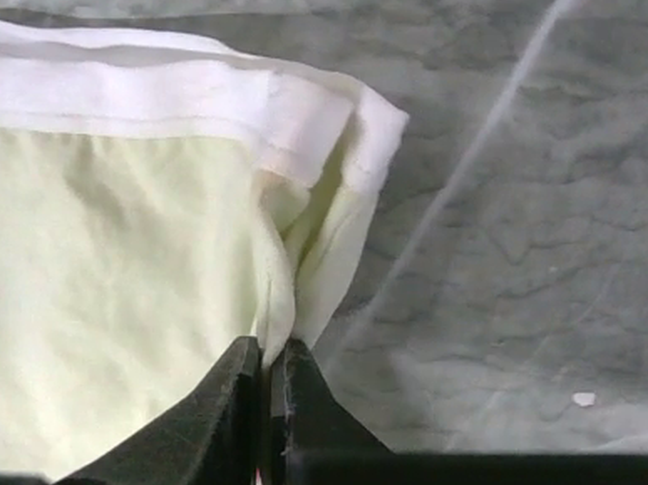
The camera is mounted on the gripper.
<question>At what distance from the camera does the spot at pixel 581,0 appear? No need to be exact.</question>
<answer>I'd estimate 13 cm.</answer>
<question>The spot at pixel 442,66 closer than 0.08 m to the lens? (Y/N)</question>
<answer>N</answer>
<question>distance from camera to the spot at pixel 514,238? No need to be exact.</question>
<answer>About 15 cm from the camera.</answer>
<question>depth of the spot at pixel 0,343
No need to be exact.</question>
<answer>About 19 cm from the camera.</answer>
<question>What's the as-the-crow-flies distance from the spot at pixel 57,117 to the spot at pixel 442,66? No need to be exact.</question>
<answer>It's about 9 cm.</answer>
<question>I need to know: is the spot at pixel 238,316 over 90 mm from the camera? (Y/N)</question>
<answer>Y</answer>
